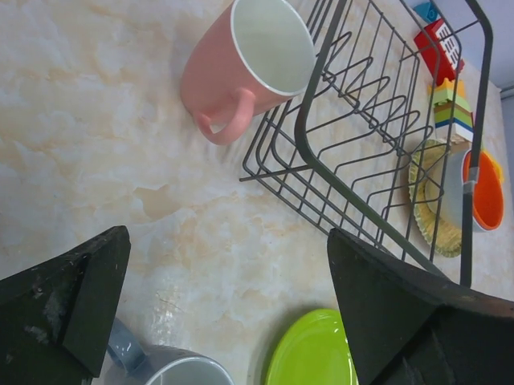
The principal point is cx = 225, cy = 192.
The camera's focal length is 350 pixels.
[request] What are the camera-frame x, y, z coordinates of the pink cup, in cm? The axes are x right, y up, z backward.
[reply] [0.5, 7.8, -24.9]
